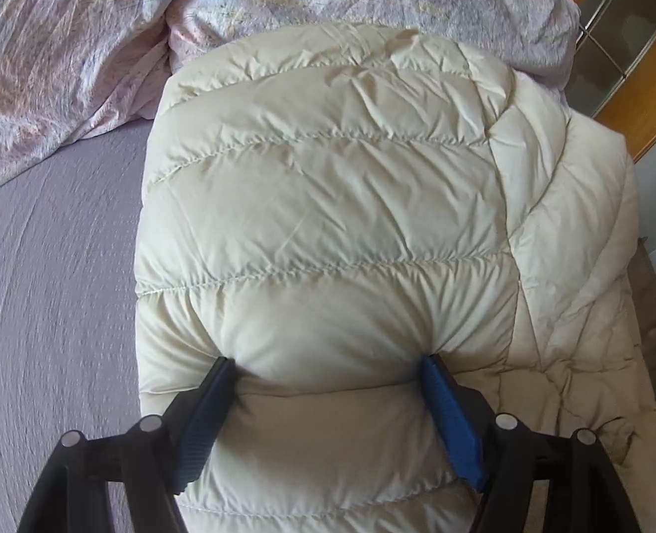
Question: From the spot at pixel (237, 443), how far is the spot at pixel (524, 391) in centimetres?
Answer: 12.1

Question: Tell me if the spot at pixel (237, 443) is nearer to the camera than 21 centimeters.
Answer: Yep

Question: Does the camera see the spot at pixel (524, 391) at a greater distance than the spot at pixel (373, 478)?
Answer: Yep

Question: The spot at pixel (442, 380) is how far from the camera in centimetres?
Answer: 9.2

Question: Under 4 centimeters from the camera, the spot at pixel (273, 436)?
Answer: Nope

